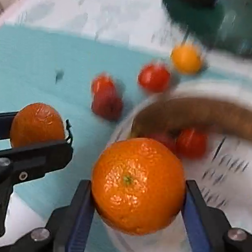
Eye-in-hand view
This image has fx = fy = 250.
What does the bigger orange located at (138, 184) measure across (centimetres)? Roughly 4.3cm.
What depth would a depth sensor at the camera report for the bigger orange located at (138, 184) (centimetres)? Roughly 10.4cm from the viewpoint.
